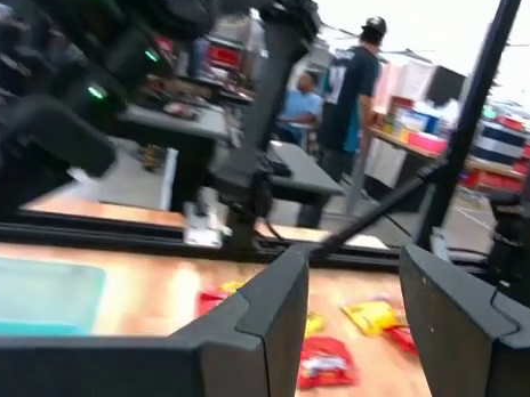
**How far forward of the tool tip is the red packet at x=327, y=370, along the tool axis?
A: 100 mm
B: 324 mm
C: 219 mm
D: 148 mm**
C

**Teleop check: in the wrist view, should I jog up or down to line up with the red packet at x=327, y=370, and how far?
A: 265 mm up
B: 265 mm down**
B

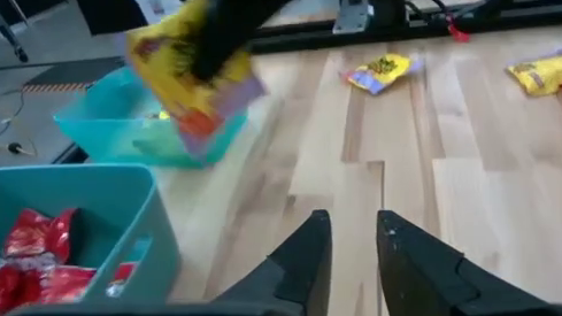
**How far forward of the tool tip is the yellow candy packet at x=543, y=72, along the tool axis?
A: 322 mm
B: 546 mm**
A

**Teleop check: in the wrist view, should I jog up or down to line up with the yellow candy packet at x=543, y=72, and how far? Use mm.**
7 mm up

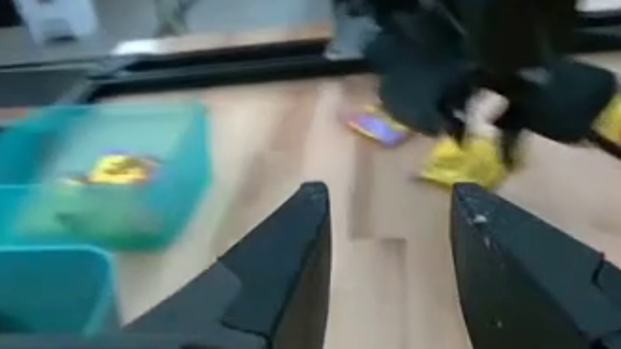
**How far forward of the tool tip is the teal bin at x=50, y=190, along the tool axis?
A: 200 mm
B: 307 mm
C: 726 mm
D: 472 mm**
B

